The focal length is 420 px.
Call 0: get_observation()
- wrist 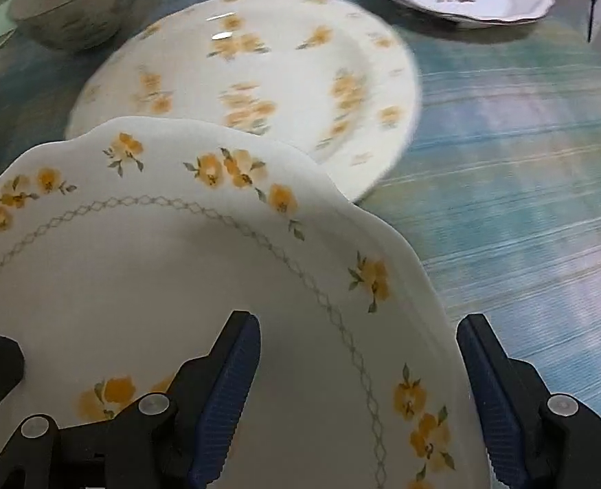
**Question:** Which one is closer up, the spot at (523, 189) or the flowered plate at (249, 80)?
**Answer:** the spot at (523, 189)

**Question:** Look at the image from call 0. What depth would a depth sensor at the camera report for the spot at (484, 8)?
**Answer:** about 0.289 metres

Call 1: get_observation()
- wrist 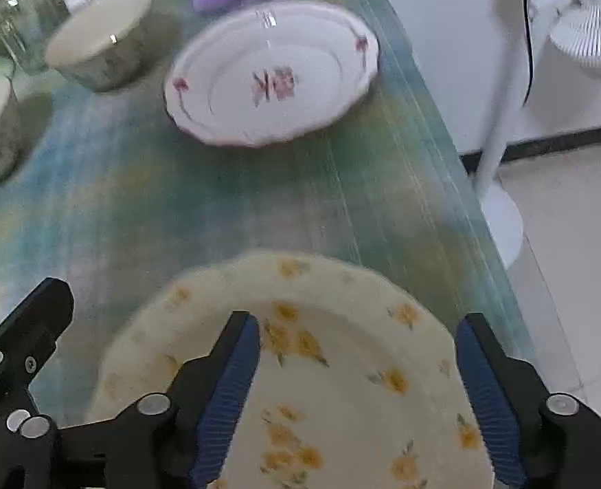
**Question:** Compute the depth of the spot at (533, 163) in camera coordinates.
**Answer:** about 1.061 metres

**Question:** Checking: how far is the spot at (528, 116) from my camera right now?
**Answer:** about 0.912 metres

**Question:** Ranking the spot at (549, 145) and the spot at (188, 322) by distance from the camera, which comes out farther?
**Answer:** the spot at (549, 145)

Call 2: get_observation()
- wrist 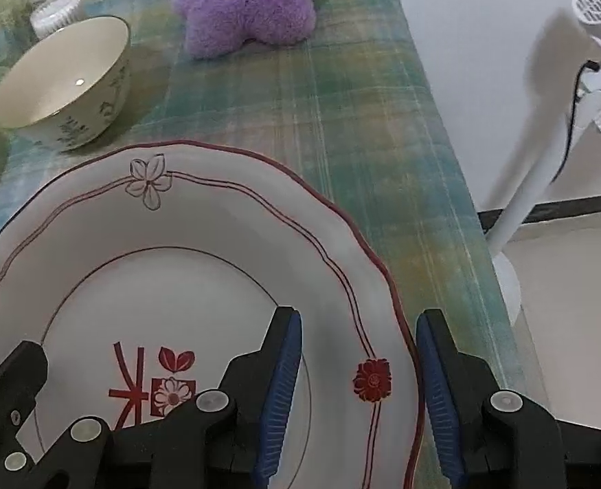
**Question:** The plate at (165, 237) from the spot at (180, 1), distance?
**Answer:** about 0.264 metres

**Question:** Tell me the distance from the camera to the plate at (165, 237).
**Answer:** about 0.159 metres

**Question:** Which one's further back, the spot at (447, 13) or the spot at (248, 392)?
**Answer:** the spot at (447, 13)

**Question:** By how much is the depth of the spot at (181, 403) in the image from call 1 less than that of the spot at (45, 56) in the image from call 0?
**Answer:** 0.233 metres

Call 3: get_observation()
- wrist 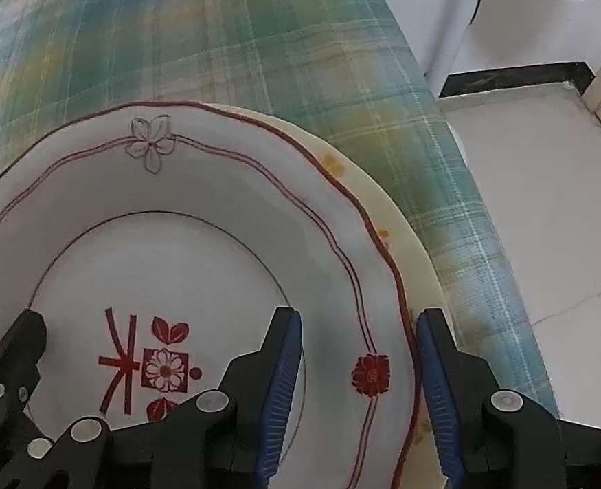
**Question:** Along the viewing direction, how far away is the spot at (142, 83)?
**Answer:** about 0.220 metres

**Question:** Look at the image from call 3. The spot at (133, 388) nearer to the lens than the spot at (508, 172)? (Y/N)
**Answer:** Y

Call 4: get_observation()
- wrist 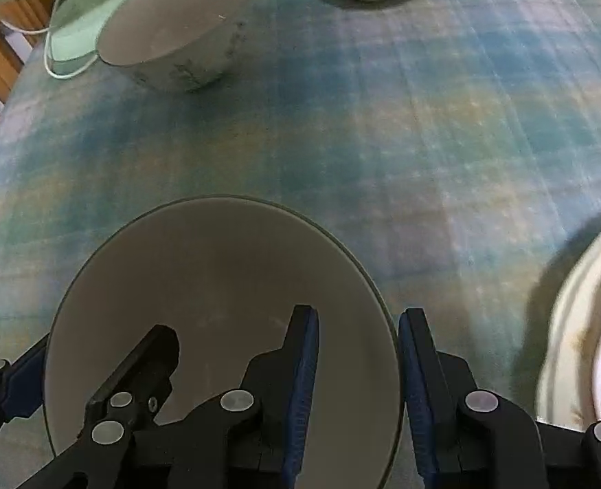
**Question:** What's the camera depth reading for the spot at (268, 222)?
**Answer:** about 0.137 metres

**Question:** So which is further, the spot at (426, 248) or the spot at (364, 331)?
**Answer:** the spot at (426, 248)

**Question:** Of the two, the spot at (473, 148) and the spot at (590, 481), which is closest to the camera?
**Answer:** the spot at (590, 481)

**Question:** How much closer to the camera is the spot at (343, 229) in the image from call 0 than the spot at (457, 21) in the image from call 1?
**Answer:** 0.519 metres

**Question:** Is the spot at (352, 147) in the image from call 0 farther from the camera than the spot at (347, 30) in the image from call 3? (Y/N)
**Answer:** N

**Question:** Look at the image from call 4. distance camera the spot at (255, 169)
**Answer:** about 0.272 metres

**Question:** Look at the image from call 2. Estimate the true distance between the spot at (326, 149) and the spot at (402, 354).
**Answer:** about 0.196 metres

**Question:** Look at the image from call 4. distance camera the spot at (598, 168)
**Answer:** about 0.220 metres

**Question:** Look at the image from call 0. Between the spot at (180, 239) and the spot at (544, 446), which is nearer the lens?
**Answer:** the spot at (544, 446)

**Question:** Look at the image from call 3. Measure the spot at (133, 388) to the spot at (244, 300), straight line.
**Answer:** about 0.054 metres

